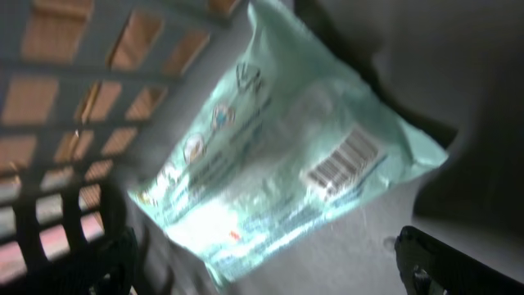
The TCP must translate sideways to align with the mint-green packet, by 0.012 meters right.
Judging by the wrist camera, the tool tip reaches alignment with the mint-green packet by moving up.
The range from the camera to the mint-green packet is 0.096 meters.
